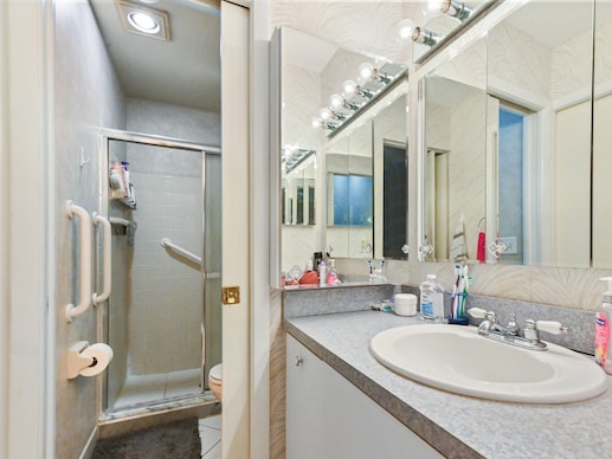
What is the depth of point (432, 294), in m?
1.103
